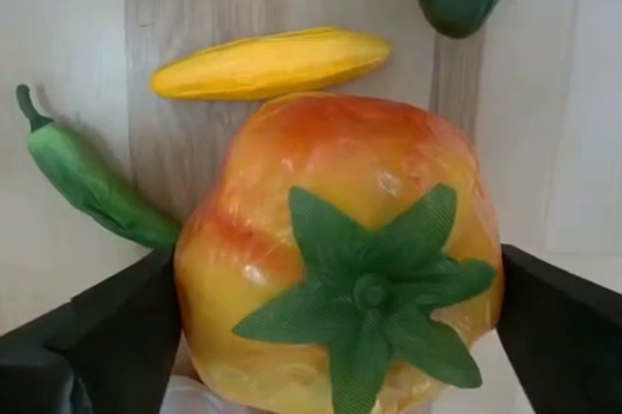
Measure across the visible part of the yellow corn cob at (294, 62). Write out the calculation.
True size ≈ 6.6 cm
Opposite edges: (149, 84), (391, 48)
Size in the image = √((391 - 149)² + (84 - 48)²) = 245 px
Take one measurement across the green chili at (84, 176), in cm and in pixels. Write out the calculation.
True size ≈ 1.5 cm
Opposite edges: (65, 197), (103, 157)
Size in the image = √((103 - 65)² + (197 - 157)²) = 55 px
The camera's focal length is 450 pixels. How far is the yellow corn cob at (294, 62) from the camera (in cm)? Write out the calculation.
Depth = focal length × true size / size in the image = 450 × 6.6 / 245 = 12.1 cm
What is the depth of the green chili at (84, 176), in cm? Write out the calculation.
Depth = focal length × true size / size in the image = 450 × 1.5 / 55 = 12.3 cm
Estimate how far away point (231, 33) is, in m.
0.126
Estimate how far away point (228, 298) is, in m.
0.083
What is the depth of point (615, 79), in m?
0.134
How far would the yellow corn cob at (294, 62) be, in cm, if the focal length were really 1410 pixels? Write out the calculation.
Depth = focal length × true size / size in the image = 1410 × 6.6 / 245 = 38.0 cm
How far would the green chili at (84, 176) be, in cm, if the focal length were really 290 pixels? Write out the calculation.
Depth = focal length × true size / size in the image = 290 × 1.5 / 55 = 7.9 cm
